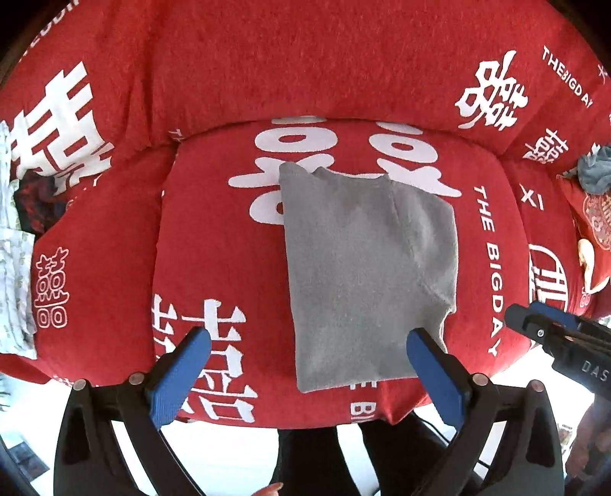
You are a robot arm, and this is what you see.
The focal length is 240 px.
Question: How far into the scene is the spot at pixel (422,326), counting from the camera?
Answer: 26.7 centimeters

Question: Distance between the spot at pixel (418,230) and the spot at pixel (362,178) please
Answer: 11.0 centimeters

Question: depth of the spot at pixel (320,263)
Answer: 27.3 centimeters

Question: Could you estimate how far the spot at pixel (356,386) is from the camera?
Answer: 30.3 centimeters

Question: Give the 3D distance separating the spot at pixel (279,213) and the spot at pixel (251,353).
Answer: 20.3 centimeters

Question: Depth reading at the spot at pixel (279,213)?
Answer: 33.8 centimeters

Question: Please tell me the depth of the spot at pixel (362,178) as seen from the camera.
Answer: 32.2 centimeters

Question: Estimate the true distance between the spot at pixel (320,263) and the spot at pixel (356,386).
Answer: 19.1 centimeters

